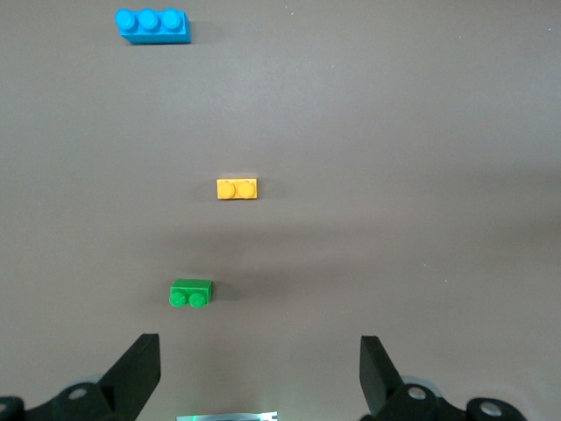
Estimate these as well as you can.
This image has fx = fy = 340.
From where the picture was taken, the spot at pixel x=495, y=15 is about 54 cm away.
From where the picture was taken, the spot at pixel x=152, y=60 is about 53 cm away.
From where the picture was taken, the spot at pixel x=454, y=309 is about 64 cm away.
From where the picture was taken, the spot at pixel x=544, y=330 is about 66 cm away.
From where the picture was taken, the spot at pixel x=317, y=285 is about 62 cm away.
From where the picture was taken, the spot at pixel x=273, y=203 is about 59 cm away.
